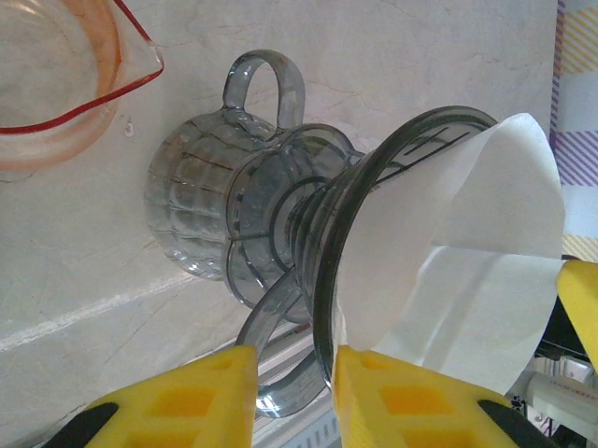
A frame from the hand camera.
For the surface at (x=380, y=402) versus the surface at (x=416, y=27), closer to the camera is the surface at (x=380, y=402).
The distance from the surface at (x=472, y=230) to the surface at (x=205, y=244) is 0.12 m.
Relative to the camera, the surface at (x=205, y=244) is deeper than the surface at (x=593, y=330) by 0.09 m.
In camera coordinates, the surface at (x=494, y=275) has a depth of 0.14 m.
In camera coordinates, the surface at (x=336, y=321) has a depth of 0.10 m.
